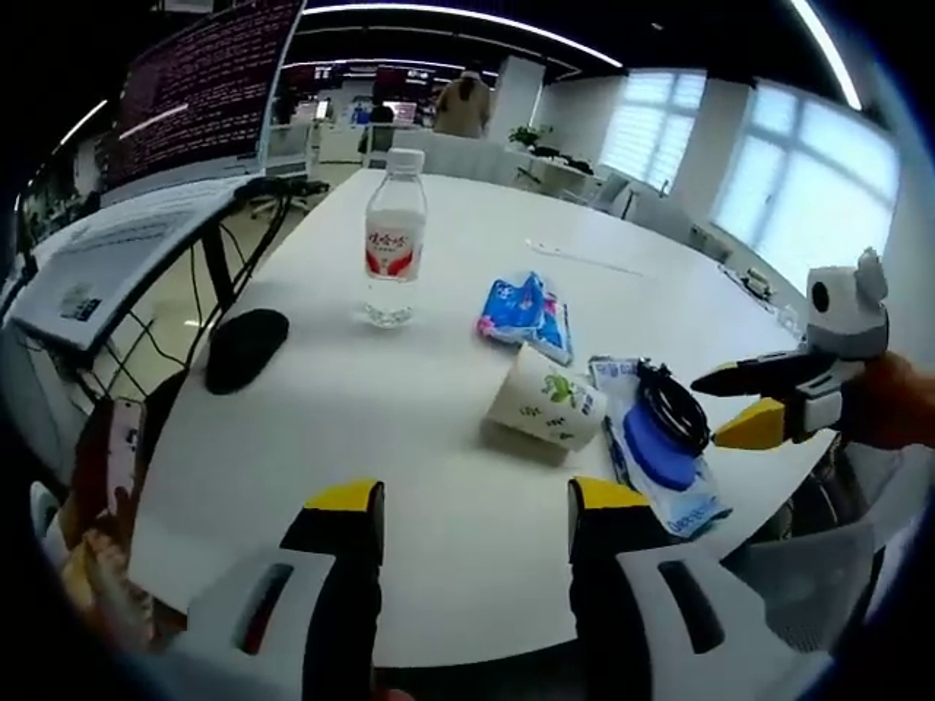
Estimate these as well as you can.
<question>Would a block dropped immediately to the image-right of the paper cup crowd the space between the paper cup and the black mouse?</question>
<answer>no</answer>
<question>Would the black mouse have to move leftward in the picture to reach its centre?</question>
<answer>no</answer>
